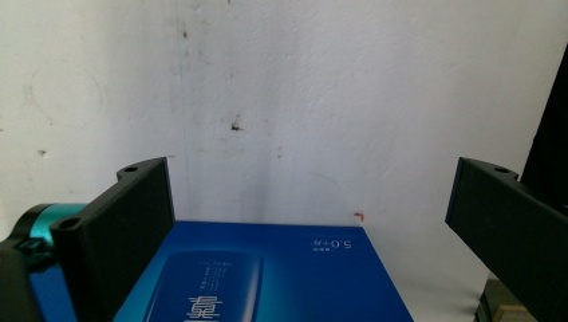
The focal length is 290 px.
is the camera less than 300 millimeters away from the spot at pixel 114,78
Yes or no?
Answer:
yes
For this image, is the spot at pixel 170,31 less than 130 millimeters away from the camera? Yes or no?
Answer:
no
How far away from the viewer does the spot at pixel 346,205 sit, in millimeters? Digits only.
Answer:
258
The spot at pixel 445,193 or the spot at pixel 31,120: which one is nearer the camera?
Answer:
spot at pixel 31,120
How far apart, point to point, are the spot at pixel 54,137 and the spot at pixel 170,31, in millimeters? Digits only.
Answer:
125
